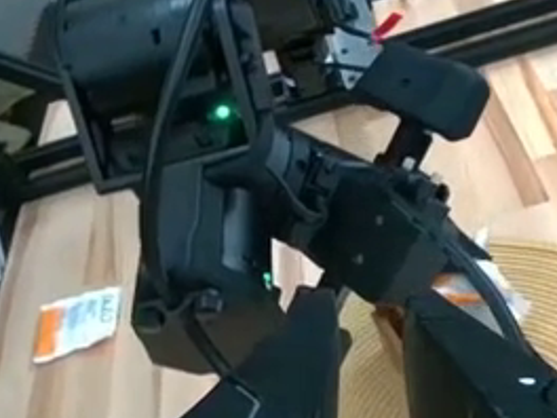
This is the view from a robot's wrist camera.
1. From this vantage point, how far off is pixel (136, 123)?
Somewhere near 29.8 cm.
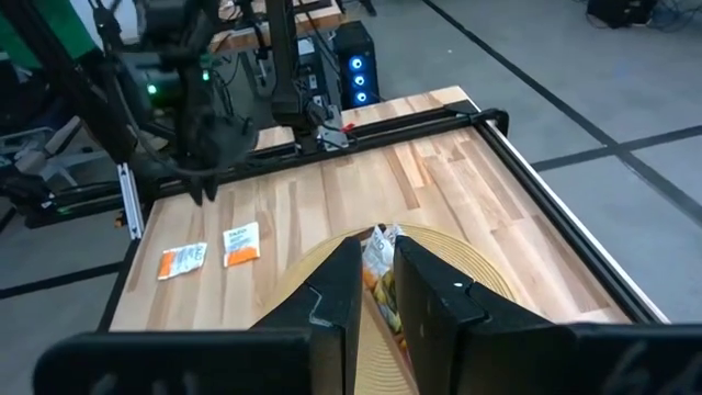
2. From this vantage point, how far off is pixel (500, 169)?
Somewhere near 68.0 cm.
